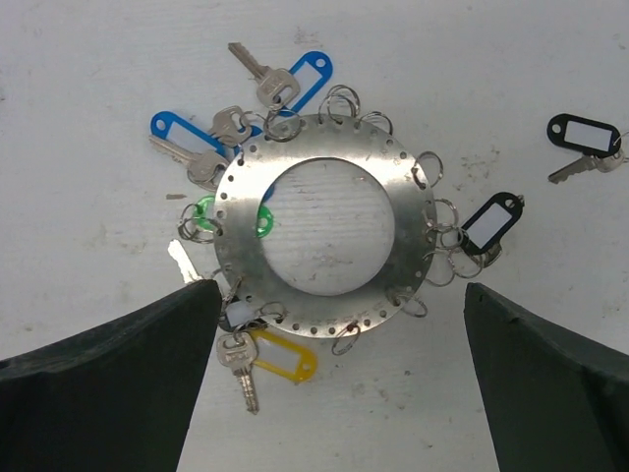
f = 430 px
> If the black-tagged key seen at x=486, y=226 is the target, which direction of camera turn would correct the aim, left or right?
Right
> Reading the objects left to right like words in a sentence, does the black-tagged key seen at x=486, y=226 come before or after the small silver key seen at x=226, y=132?
After
